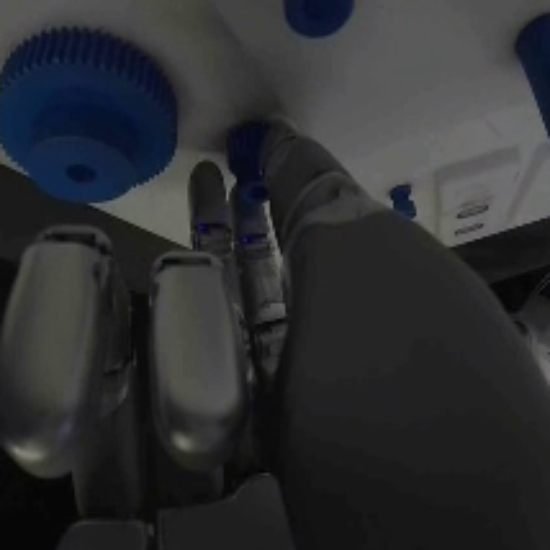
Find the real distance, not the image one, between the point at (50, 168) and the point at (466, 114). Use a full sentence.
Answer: The distance from the point at (50, 168) to the point at (466, 114) is 14 cm.
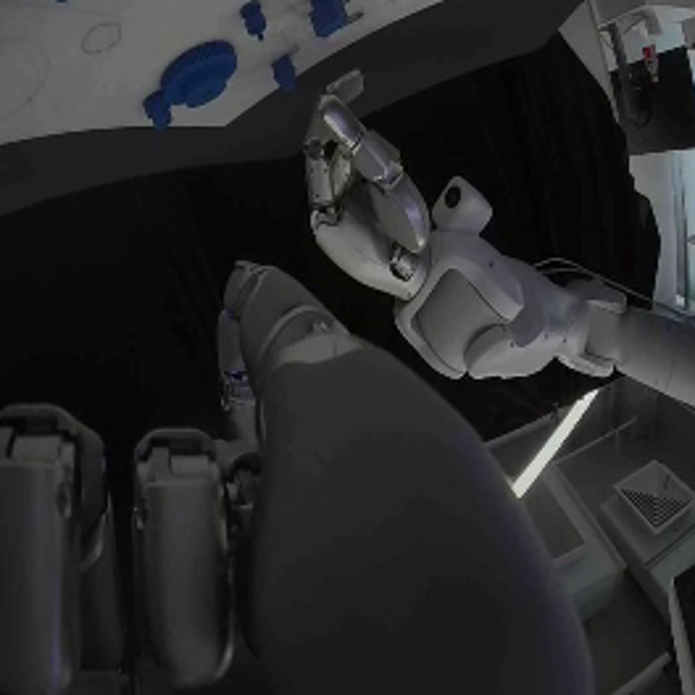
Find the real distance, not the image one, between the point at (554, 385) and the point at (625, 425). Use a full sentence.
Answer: The distance from the point at (554, 385) to the point at (625, 425) is 220 cm.
